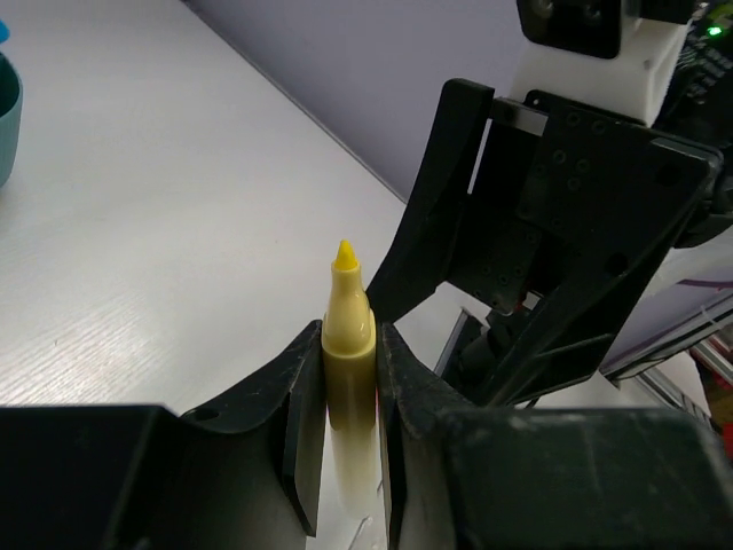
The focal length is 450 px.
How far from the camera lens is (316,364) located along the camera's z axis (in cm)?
10.3

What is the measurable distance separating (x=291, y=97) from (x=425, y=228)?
65.1 cm

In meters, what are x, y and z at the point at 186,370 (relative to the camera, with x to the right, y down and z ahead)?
(-0.149, 0.072, 0.363)

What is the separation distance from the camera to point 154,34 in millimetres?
634

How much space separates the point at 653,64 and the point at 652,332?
69.2 centimetres

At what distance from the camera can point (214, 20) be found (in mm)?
798

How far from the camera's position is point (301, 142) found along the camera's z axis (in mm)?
682

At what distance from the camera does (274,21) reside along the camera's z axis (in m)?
0.76

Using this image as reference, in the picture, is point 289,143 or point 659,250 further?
point 289,143

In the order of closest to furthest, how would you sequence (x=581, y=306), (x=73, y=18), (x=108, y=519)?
(x=108, y=519)
(x=581, y=306)
(x=73, y=18)

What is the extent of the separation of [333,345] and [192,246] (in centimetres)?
37.1

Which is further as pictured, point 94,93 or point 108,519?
point 94,93

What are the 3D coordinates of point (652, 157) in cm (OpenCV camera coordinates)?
(9.5, -4.2, 15.0)

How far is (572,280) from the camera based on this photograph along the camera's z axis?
16.0 centimetres

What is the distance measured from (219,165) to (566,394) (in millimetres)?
577

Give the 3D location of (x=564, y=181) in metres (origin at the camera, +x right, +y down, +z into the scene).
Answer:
(0.080, -0.041, 0.183)

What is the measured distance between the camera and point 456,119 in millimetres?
190

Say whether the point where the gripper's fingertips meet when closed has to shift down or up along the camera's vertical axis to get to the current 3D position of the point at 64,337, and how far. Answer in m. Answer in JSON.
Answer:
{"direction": "down", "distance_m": 0.025}

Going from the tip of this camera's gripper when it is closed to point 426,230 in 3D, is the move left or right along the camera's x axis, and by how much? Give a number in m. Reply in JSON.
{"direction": "right", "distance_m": 0.031}

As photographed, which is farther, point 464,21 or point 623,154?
point 464,21

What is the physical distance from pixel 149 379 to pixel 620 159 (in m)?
0.34

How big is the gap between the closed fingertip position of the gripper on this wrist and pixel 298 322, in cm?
32.1

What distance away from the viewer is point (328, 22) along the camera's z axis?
2.362 ft

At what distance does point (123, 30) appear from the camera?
59.9 cm

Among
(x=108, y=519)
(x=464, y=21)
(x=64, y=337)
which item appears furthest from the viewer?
(x=464, y=21)

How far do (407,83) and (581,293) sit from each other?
641 millimetres

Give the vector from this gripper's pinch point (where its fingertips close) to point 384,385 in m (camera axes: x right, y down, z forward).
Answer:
(0.009, 0.005, -0.059)
